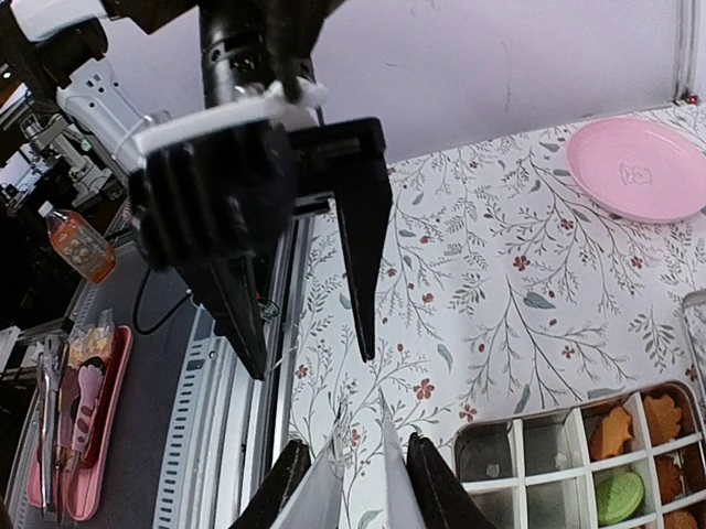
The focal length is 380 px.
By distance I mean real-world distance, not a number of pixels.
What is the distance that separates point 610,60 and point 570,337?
47.2cm

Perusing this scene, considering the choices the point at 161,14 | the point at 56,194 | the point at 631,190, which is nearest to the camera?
the point at 161,14

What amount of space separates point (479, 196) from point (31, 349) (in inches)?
37.51

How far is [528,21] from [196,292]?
0.553 m

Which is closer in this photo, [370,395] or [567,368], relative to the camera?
[567,368]

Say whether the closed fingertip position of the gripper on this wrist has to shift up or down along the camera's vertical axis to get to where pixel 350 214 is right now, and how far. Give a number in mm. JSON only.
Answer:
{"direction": "up", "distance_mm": 71}

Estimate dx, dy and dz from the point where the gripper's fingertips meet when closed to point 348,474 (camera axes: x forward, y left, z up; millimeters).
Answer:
(195, 6, -130)

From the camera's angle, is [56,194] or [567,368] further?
[56,194]

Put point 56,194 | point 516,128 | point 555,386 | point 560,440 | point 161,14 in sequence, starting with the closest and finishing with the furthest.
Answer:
point 161,14 → point 560,440 → point 555,386 → point 516,128 → point 56,194

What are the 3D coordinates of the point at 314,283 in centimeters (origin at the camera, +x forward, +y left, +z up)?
(44.8, 4.6, -2.6)

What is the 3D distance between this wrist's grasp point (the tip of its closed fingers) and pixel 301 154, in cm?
10.7

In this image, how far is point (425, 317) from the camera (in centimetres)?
36.4

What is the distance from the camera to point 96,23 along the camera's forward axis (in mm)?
279

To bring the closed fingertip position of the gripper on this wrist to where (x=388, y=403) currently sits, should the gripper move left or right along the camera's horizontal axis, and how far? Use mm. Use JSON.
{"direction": "right", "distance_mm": 30}

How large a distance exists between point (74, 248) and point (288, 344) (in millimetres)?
525

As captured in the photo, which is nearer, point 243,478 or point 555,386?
point 555,386

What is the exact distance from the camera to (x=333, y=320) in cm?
40.2

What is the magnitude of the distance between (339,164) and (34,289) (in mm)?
3570

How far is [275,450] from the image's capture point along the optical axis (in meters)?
0.326

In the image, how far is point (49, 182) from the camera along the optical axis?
280.8 cm

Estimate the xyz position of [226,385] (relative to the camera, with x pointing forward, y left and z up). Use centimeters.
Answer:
(39.3, 14.3, -13.9)

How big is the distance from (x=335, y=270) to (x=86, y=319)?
0.535 meters

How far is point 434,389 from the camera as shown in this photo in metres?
0.313

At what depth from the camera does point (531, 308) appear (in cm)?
32.6

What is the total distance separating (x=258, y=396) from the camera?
37.1 centimetres

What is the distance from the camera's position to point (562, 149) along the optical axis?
0.444 metres

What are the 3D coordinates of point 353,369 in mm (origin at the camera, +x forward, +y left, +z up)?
(355, 0, -104)
